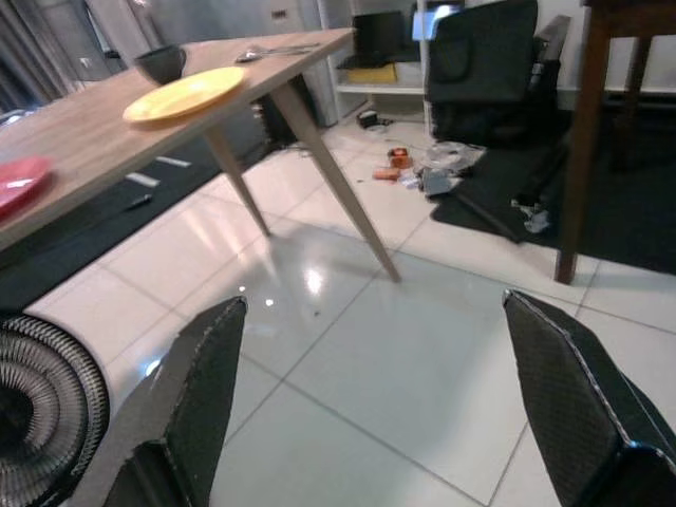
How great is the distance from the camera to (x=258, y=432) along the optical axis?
0.909m

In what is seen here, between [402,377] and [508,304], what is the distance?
0.866 m

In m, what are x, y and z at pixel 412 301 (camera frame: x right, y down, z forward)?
(0.179, 0.127, 1.096)

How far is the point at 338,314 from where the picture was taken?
1.116 m

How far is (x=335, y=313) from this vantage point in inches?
44.19

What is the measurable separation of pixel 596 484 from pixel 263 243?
4.633 ft

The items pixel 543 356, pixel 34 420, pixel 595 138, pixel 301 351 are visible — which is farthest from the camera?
pixel 301 351

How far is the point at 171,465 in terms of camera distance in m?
0.067

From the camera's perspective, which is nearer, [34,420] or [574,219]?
[34,420]

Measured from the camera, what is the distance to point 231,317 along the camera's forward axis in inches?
3.90

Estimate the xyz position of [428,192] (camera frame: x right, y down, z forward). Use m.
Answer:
(0.283, -0.193, 1.414)

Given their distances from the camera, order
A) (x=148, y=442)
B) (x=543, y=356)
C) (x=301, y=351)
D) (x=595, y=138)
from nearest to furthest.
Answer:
(x=148, y=442), (x=543, y=356), (x=595, y=138), (x=301, y=351)

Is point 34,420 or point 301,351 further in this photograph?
point 301,351

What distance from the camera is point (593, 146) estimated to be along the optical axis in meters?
0.804

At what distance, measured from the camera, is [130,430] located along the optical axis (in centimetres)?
6.7

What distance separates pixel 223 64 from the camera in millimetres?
858

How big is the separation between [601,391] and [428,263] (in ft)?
3.729

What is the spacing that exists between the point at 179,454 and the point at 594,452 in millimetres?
68

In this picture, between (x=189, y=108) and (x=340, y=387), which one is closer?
(x=189, y=108)

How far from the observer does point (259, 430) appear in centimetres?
91.2

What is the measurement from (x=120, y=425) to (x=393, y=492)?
32.18 inches

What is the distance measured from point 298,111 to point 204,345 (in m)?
0.859

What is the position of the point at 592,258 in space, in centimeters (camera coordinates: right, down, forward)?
(62.7, 1.7, 107.5)
